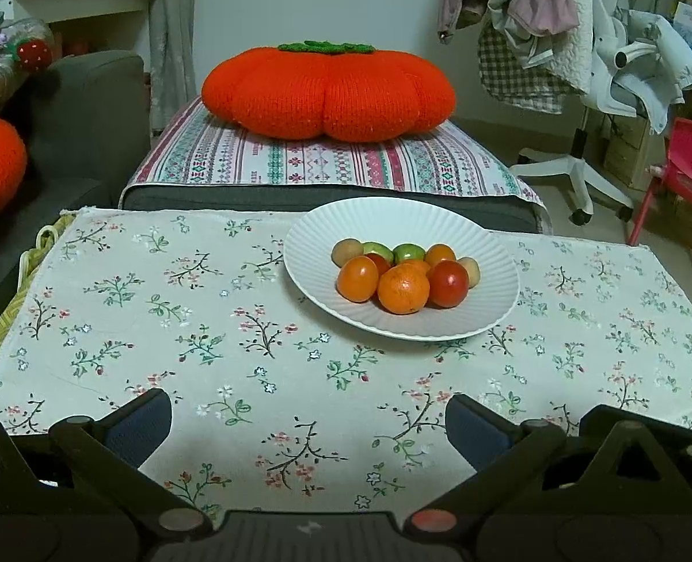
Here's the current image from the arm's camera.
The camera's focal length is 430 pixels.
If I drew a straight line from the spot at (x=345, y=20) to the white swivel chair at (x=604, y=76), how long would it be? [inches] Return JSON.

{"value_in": 46.5}

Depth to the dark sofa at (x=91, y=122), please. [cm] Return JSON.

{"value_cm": 49.0}

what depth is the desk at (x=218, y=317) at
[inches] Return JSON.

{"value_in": 13.9}

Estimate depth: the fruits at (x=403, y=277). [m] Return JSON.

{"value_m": 0.344}

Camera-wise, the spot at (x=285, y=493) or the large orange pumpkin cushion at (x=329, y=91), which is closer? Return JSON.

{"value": "spot at (x=285, y=493)"}

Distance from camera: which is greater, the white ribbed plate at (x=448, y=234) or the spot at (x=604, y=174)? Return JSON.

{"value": "spot at (x=604, y=174)"}

